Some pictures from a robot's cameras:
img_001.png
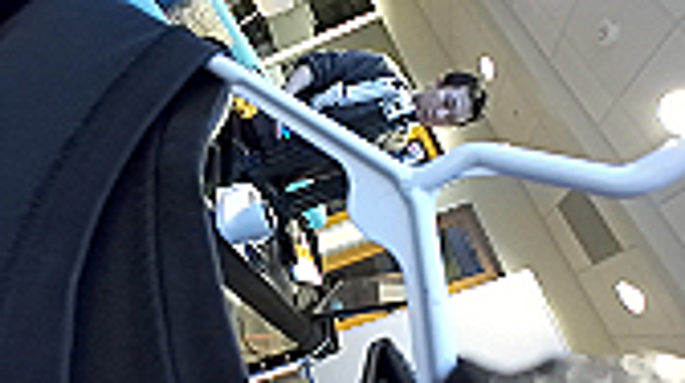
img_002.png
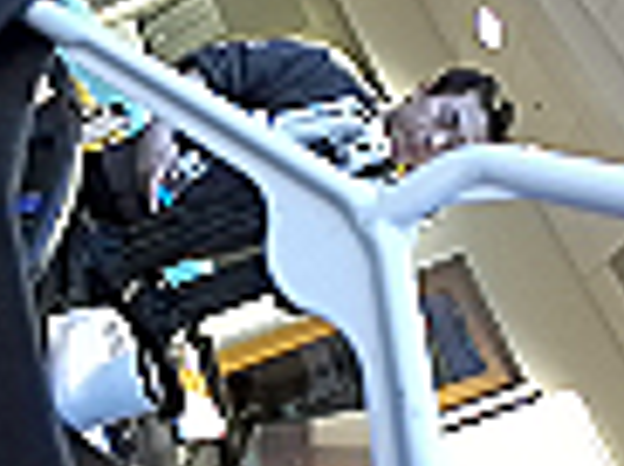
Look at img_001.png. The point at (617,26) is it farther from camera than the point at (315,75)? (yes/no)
Yes.
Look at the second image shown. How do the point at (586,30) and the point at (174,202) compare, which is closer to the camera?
The point at (174,202).
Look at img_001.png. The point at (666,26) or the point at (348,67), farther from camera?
The point at (666,26).
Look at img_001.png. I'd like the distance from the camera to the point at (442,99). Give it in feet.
4.7 feet.
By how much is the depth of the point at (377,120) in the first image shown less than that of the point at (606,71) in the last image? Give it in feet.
5.5 feet.
